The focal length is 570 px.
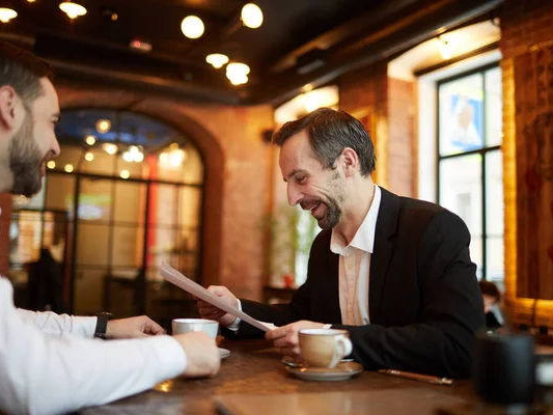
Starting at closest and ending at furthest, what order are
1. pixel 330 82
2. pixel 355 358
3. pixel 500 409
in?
pixel 500 409
pixel 355 358
pixel 330 82

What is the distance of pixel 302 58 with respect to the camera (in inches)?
249

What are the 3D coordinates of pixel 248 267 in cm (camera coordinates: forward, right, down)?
(813, -40, 86)

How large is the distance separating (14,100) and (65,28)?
541 centimetres

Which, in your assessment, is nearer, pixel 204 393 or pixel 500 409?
pixel 500 409

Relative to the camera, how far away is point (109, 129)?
8.14 m

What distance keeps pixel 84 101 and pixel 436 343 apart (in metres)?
7.06

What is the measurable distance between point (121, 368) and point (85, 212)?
23.8 feet

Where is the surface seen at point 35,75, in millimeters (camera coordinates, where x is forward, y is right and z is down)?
(1294, -555, -305)

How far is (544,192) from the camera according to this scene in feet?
14.4

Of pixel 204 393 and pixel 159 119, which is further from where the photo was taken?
pixel 159 119

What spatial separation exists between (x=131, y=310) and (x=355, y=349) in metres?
7.08

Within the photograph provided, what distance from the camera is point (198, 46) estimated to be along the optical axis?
21.7 ft

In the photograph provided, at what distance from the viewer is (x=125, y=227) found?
26.9ft

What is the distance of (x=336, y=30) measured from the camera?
576cm

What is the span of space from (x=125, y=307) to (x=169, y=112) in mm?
2862

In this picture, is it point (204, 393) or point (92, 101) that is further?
point (92, 101)

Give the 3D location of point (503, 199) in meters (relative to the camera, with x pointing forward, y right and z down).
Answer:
(4.83, 1.92, -0.07)

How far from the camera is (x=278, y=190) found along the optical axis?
8.33 metres

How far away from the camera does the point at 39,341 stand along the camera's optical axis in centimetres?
101

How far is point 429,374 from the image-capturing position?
1.46 metres

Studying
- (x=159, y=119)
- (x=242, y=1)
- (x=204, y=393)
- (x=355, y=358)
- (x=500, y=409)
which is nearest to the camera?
(x=500, y=409)

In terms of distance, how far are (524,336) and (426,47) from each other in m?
5.58
